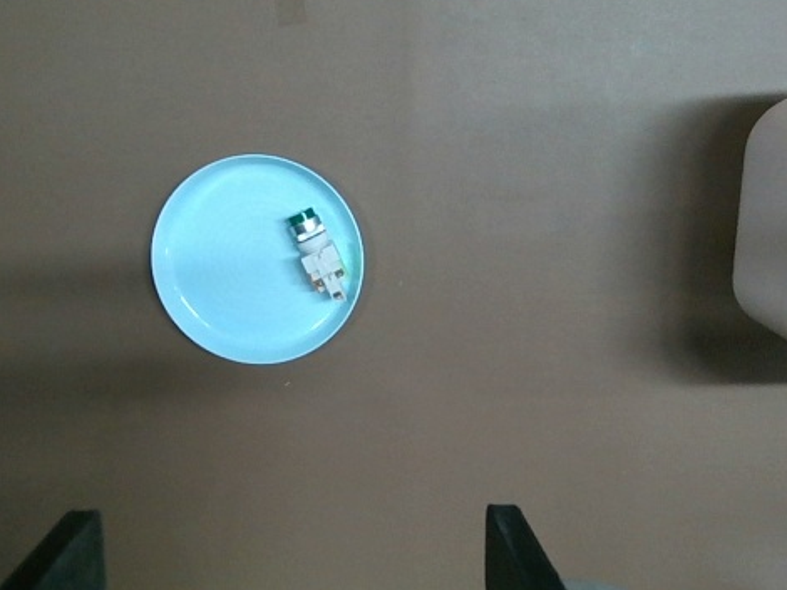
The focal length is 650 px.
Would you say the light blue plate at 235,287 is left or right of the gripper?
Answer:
left
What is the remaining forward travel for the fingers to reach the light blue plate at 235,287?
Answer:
41.9cm
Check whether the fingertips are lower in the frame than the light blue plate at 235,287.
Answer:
yes
